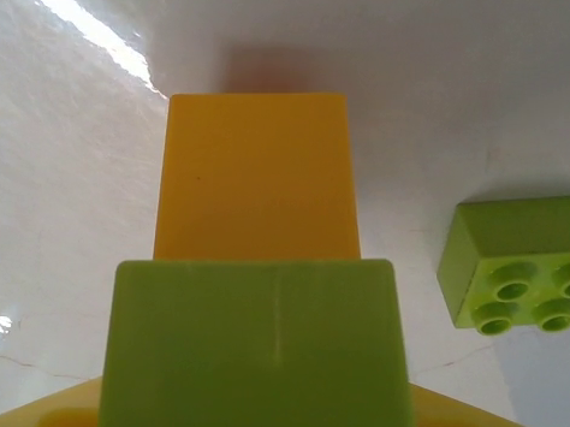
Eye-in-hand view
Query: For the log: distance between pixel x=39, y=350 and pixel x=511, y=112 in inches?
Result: around 7.0 in
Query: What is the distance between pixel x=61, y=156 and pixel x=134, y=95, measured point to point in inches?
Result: around 1.0 in
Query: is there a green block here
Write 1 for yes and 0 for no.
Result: 1
